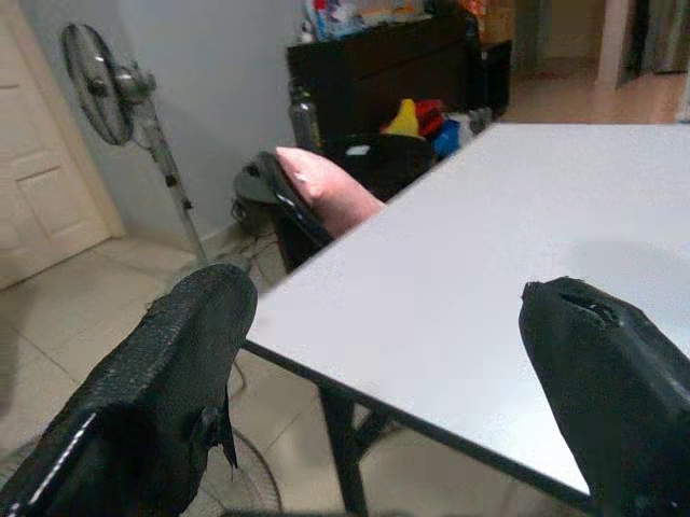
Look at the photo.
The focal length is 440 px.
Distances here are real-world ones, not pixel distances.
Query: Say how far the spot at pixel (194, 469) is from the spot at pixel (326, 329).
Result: Close to 30 cm.
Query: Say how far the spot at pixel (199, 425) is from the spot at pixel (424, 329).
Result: Close to 29 cm.
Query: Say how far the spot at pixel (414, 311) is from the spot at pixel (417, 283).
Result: Close to 4 cm.
